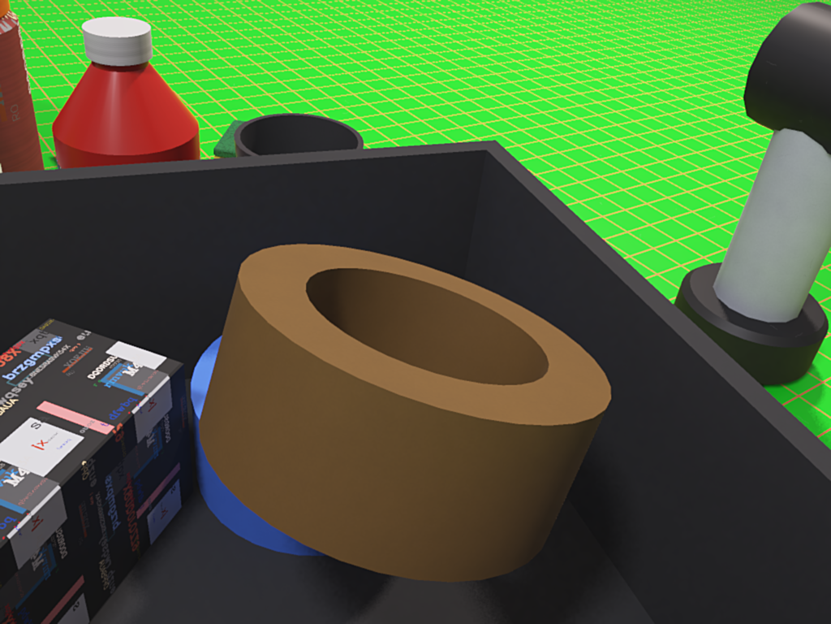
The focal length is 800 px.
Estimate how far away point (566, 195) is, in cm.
64.1
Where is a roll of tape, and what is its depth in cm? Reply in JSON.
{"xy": [393, 425], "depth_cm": 18.7}
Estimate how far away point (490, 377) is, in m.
0.27
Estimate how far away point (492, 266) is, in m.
0.41
